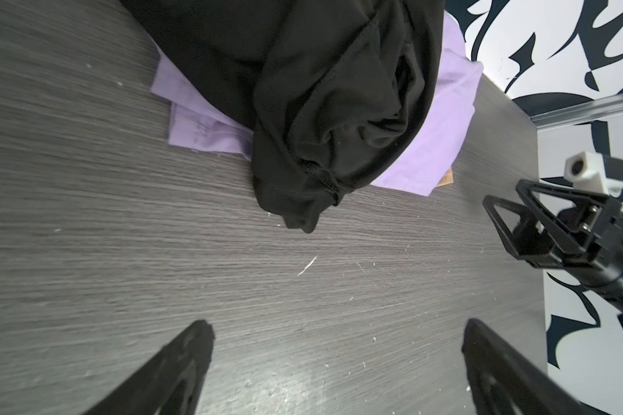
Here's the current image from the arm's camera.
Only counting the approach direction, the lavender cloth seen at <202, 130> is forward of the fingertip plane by 11.2cm.
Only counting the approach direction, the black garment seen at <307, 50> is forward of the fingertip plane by 10.2cm.
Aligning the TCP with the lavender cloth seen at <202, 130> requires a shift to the left.
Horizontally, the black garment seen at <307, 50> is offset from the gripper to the left.
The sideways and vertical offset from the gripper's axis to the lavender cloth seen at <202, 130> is 8.5cm to the left and 4.3cm up.
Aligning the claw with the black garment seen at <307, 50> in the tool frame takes 1.2cm to the left and 8.8cm up.
